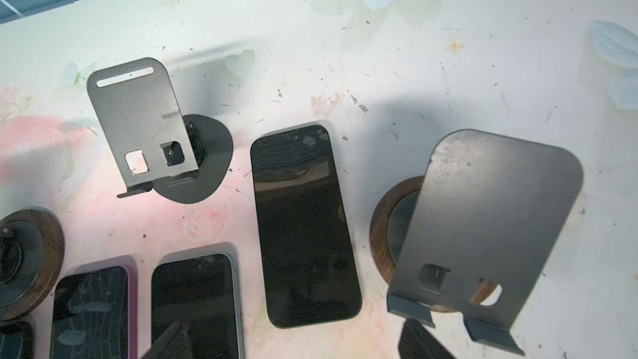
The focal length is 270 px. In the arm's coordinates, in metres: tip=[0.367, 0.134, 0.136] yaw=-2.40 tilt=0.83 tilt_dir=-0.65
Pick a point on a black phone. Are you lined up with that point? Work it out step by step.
Black phone: at (309, 269)
Spot straight below the gripper: (315, 306)
Offset right in the picture ≈ -0.005 m
Offset up in the picture ≈ 0.025 m
Picture right, in the arm's axes = (cos(yaw), sin(yaw)) = (cos(-2.40), sin(-2.40)) = (-0.737, -0.675)
Picture up, in the arm's axes = (-sin(yaw), cos(yaw)) = (0.675, -0.737)
Move = offset right × picture right + offset up × picture up = -0.005 × (-0.737, -0.675) + 0.025 × (0.675, -0.737) = (0.021, -0.015) m
Goal = tip + move = (0.367, 0.134) + (0.021, -0.015) = (0.388, 0.119) m
Length of the move = √(0.021² + (-0.015)²) = 0.026 m
Lined up (within 0.02 m)? 0.026 ≥ 0.02, so no
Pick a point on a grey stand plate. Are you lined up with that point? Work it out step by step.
Grey stand plate: at (500, 188)
Spot straight below the gripper: (315, 306)
Offset right in the picture ≈ 0.102 m
Offset up in the picture ≈ 0.058 m
Picture right, in the arm's axes = (cos(yaw), sin(yaw)) = (cos(-2.40), sin(-2.40)) = (-0.737, -0.675)
Picture up, in the arm's axes = (-sin(yaw), cos(yaw)) = (0.675, -0.737)
Move = offset right × picture right + offset up × picture up = 0.102 × (-0.737, -0.675) + 0.058 × (0.675, -0.737) = (-0.036, -0.112) m
Goal = tip + move = (0.367, 0.134) + (-0.036, -0.112) = (0.331, 0.022) m
Length of the move = √((-0.036)² + (-0.112)²) = 0.118 m
Lined up (within 0.02 m)? 0.118 ≥ 0.02, so no
